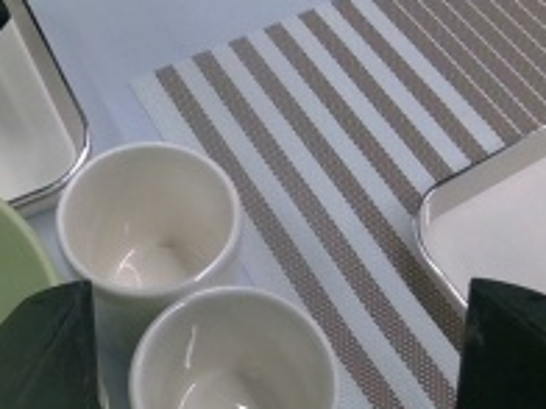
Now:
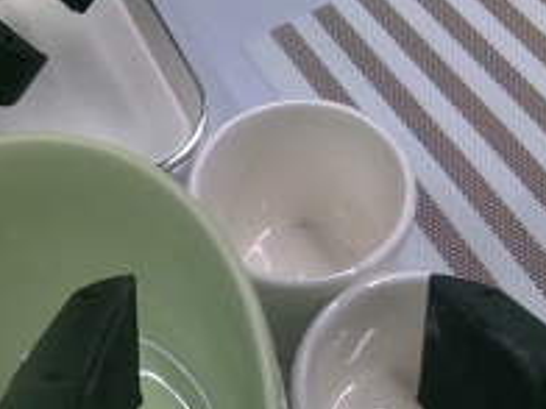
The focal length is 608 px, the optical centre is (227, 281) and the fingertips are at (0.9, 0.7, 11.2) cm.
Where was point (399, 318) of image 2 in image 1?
[230, 325]
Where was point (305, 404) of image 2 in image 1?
[141, 400]
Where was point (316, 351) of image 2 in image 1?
[152, 353]
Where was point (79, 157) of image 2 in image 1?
out of view
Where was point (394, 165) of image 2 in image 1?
[227, 199]
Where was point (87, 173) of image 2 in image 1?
out of view
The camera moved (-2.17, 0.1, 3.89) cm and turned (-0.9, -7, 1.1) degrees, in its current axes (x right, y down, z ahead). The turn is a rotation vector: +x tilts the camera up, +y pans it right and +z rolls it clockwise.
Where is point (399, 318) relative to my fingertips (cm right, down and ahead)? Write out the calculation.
Same point in image 1: (230, 325)
Lens distortion: small
Without the rotation = (230, 325) rotated by (0.9, 7, -1.1) degrees = (305, 315)
Parallax in x = 305 − 399 = -94 px
Pixels from centre = 305 − 227 = 78 px
Depth = (focal length × move right − pixels from centre × move ahead) / parallax = (608 × (-2.17) − 78 × 3.89) / (-94) = (-1319.36 − 303.42) / (-94) = -1622.78 / (-94) = 17.3 cm
Right of the camera = (x − centre x) × depth / focal length = (399 − 227) × 17.3 / 608 = 4.9 cm
Down from the camera = (y − centre y) × depth / focal length = (318 − 281) × 17.3 / 608 = 1.1 cm
Offset = (right, down, depth) − fingertips = (4.9, 1.1, 17.3) − (0.9, 0.7, 11.2) = (4.0, 0.4, 6.1) cm
Between the fingers? no
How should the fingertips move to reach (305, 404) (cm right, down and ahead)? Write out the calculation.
Same point in image 1: (141, 400)
Lens distortion: small
Without the rotation = (141, 400) rotated by (0.9, 7, -1.1) degrees = (218, 390)
Parallax in x = 218 − 305 = -87 px
Pixels from centre = 218 − 227 = -9 px
Depth = (focal length × move right − pixels from centre × move ahead) / parallax = (608 × (-2.17) − (-9) × 3.89) / (-87) = (-1319.36 − (-35.01)) / (-87) = -1284.35 / (-87) = 14.8 cm
Right of the camera = (x − centre x) × depth / focal length = (305 − 227) × 14.8 / 608 = 1.9 cm
Down from the camera = (y − centre y) × depth / focal length = (404 − 281) × 14.8 / 608 = 3.0 cm
Offset = (right, down, depth) − fingertips = (1.9, 3.0, 14.8) − (0.9, 0.7, 11.2) = (1.0, 2.3, 3.6) cm
Between the fingers? no
